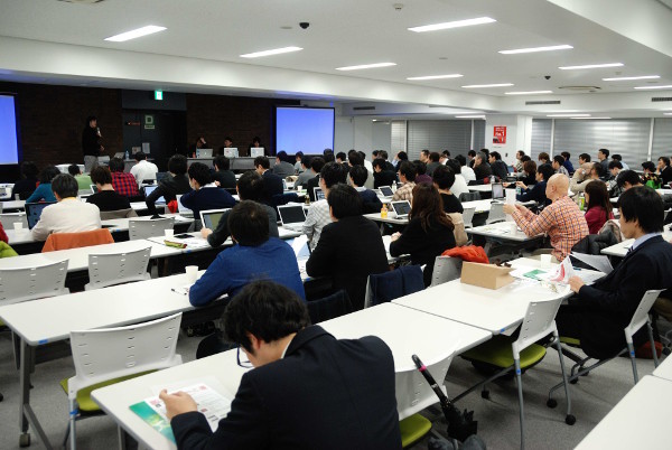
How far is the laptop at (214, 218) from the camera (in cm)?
510.2
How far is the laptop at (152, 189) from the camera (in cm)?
767.6
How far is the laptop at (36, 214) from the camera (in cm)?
547.3
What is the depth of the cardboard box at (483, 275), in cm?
360.2
